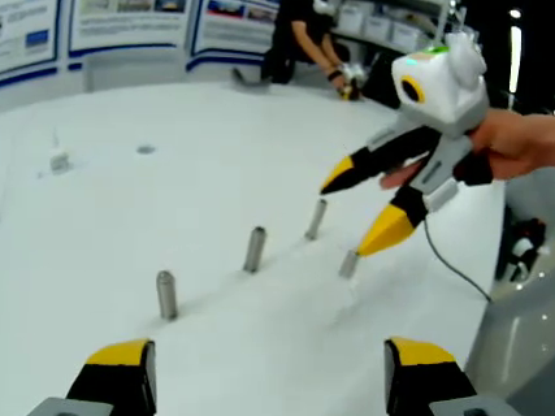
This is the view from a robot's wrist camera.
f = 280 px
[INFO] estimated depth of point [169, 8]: 159 centimetres
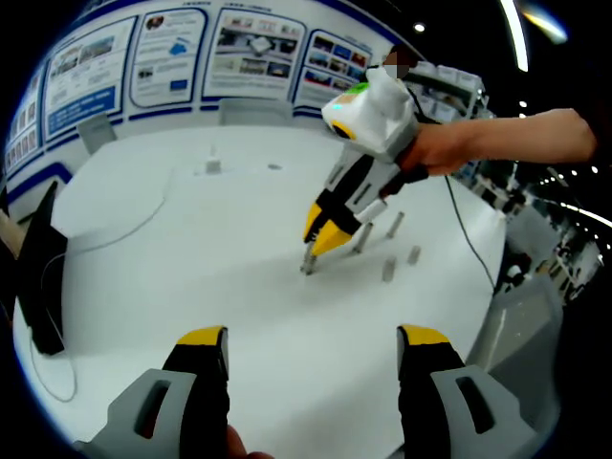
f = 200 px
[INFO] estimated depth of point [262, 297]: 23 centimetres
